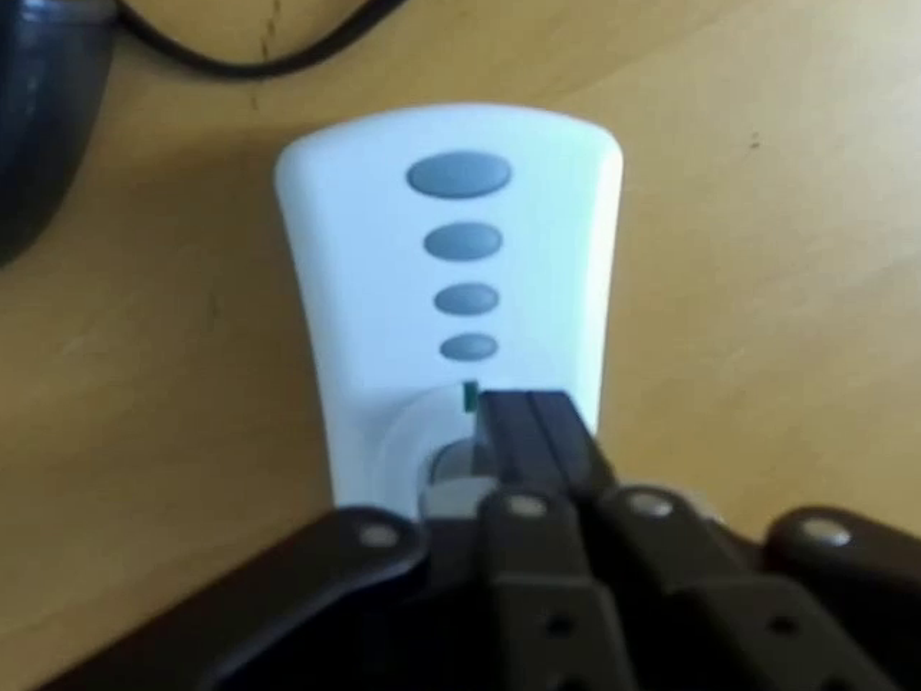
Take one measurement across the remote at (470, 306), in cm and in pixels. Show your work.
Real span: about 5.4 cm
Opposite edges: (310, 336), (609, 280)
Apparent span = sqrt((609 - 310)^2 + (336 - 280)^2) = 304 px
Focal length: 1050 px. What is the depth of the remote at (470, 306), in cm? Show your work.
Distance from the camera = focal length * real span / apparent span = 1050 * 5.4 / 304 = 18.7 cm
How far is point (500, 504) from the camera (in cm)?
12.8
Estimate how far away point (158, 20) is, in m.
0.202
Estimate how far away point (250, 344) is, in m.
0.212
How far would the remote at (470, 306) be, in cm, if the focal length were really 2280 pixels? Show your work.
Distance from the camera = focal length * real span / apparent span = 2280 * 5.4 / 304 = 40.5 cm
